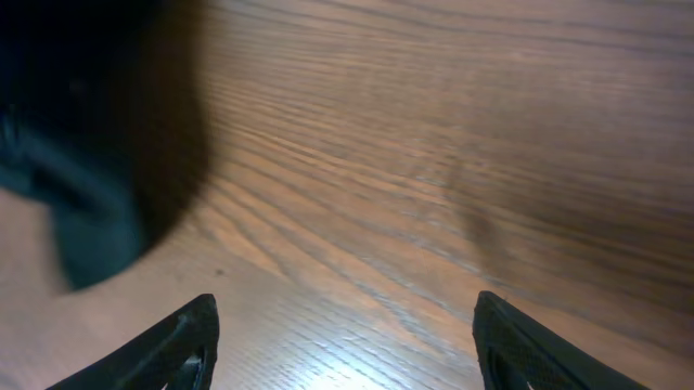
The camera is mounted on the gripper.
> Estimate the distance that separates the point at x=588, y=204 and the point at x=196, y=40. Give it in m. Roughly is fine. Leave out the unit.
0.36
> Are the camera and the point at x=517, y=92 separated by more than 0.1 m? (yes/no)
Yes.
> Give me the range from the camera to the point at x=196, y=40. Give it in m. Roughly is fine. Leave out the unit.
0.35
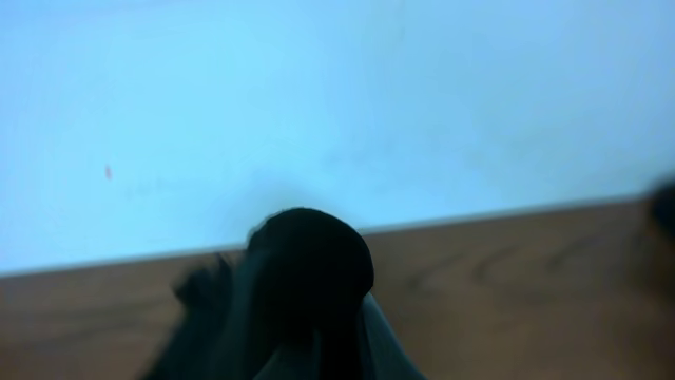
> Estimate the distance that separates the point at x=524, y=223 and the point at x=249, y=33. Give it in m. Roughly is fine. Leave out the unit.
0.48
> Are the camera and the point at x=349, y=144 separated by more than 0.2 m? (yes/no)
Yes.
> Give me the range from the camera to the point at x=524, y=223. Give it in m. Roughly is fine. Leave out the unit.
0.54
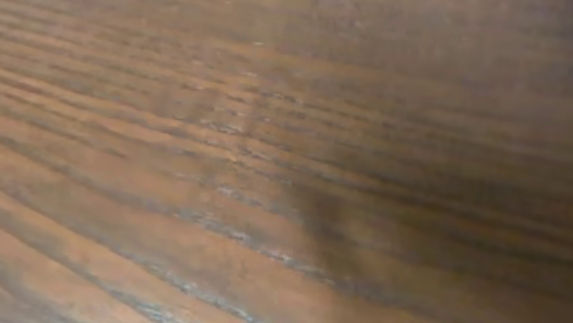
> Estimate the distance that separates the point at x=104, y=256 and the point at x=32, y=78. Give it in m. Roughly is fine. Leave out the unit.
0.09
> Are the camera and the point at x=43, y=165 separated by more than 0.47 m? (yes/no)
No.
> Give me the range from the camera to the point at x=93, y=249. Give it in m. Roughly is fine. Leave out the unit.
0.20
